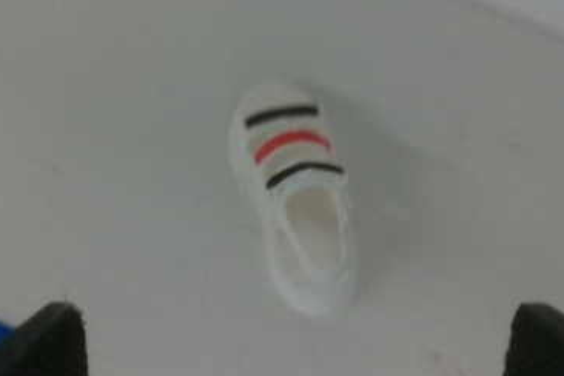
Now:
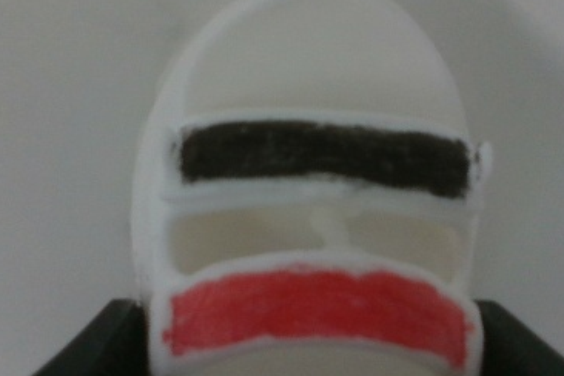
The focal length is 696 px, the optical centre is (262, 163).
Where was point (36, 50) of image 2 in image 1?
[213, 128]
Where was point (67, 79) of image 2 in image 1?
[225, 136]
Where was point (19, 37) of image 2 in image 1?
[207, 125]
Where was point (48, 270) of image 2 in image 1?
[230, 201]
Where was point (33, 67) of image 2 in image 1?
[213, 134]
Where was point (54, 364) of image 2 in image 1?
on the gripper
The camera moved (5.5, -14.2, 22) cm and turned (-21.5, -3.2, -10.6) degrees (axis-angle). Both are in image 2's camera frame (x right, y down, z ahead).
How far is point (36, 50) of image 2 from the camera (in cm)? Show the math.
Same point in image 1: (213, 128)
Lens distortion: small
With the camera's turn undone = (213, 128) rotated by (21.5, 3.2, 10.6) degrees = (283, -156)
Shift in x = 283 - 36 = 247 px
Pixels from centre = 283 - 262 = 21 px
Depth = (focal length * move right - pixels from centre * move ahead) / shift = (696 * 5.5 - 21 * 22) / 247 = (3828 - 462) / 247 = 3366 / 247 = 13.6 cm
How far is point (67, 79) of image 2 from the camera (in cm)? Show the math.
Same point in image 1: (225, 136)
Lens distortion: small
With the camera's turn undone = (225, 136) rotated by (21.5, 3.2, 10.6) degrees = (295, -145)
Shift in x = 295 - 67 = 228 px
Pixels from centre = 295 - 262 = 33 px
Depth = (focal length * move right - pixels from centre * move ahead) / shift = (696 * 5.5 - 33 * 22) / 228 = (3828 - 726) / 228 = 3102 / 228 = 13.6 cm
